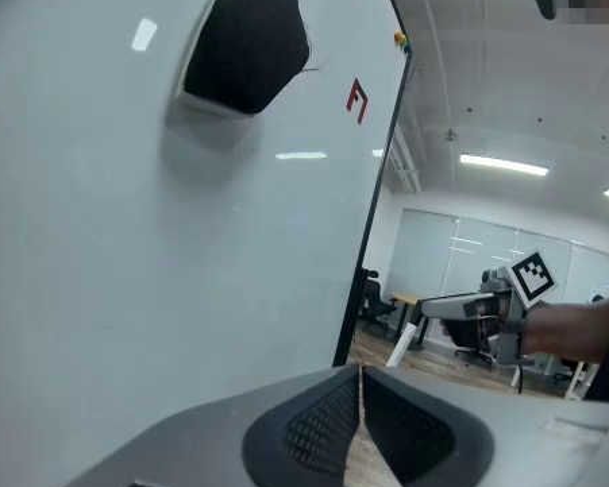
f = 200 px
Camera distance of the spot at [373, 314] (centimetres)? Use a full sentence.
The distance between the lens and the spot at [373, 314] is 322.6 cm.

Guess how far the spot at [328, 383] is from the lens. (in centimetres) Use a full sentence.
The camera sees the spot at [328, 383] at a depth of 7.7 cm.

distance the spot at [266, 116] and the spot at [280, 288]
(in centimetres) Use a full sentence.
A straight line from the spot at [266, 116] to the spot at [280, 288] would be 17.3 cm long.

Compute the norm of the vector from the spot at [185, 243] to the spot at [443, 261]. (in centimetres) Use a full sentence.
Measured point to point, the spot at [185, 243] and the spot at [443, 261] are 394.1 cm apart.

Tell me how far into the scene the spot at [266, 116] sits, measured from the camera. (in centimetres) Use a full sentence.
Measured from the camera, the spot at [266, 116] is 17.6 cm away.

Determine whether the spot at [280, 288] or the spot at [185, 243] is closer to the camera. Use a full sentence.
Between the spot at [280, 288] and the spot at [185, 243], the lens is nearest to the spot at [185, 243].

Which is farther out, the spot at [501, 377] or the spot at [443, 261]? Use a full sentence.
In this photo, of the spot at [501, 377] and the spot at [443, 261], the more distant one is the spot at [443, 261].

